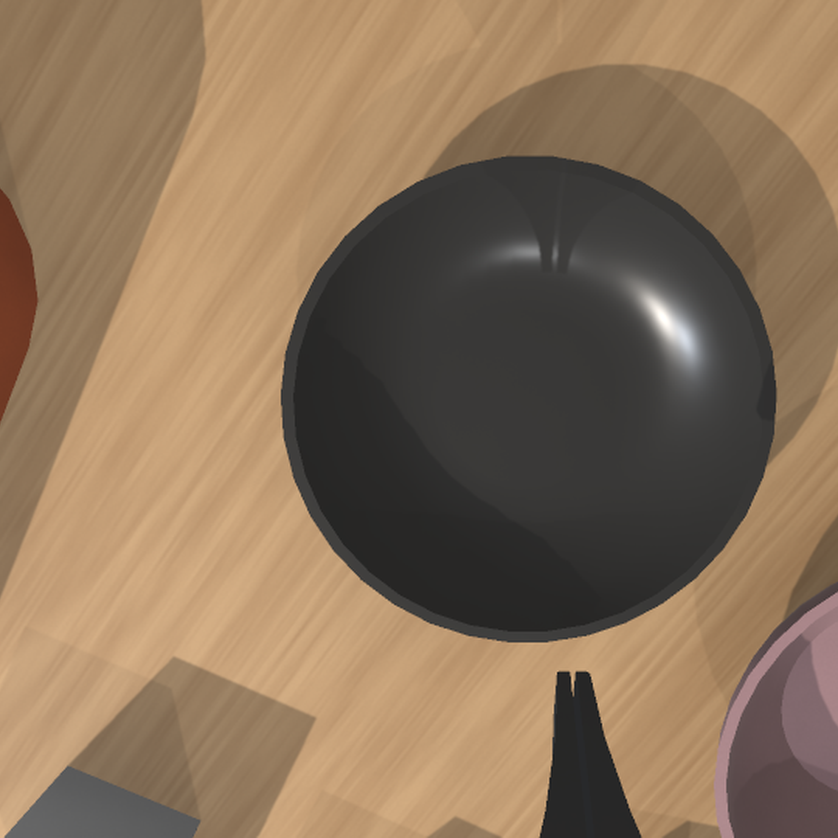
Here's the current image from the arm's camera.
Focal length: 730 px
Left/right offset of the bowl seen at (528, 399) with respect to the end effector?
Answer:
0.6 centimetres left
I need to know whether pixel (432, 725) is less than 4.1 centimetres from the hand's fingertips.
(a) No (b) Yes
Answer:
(a) No
What distance along the pointing axis separates the jaws from pixel (48, 14)?
(a) 11.5 centimetres (b) 17.3 centimetres
Answer:
(a) 11.5 centimetres
what sideways move puts the gripper in line with pixel (48, 14)?
(a) 12.3 centimetres right (b) 12.3 centimetres left
Answer:
(b) 12.3 centimetres left
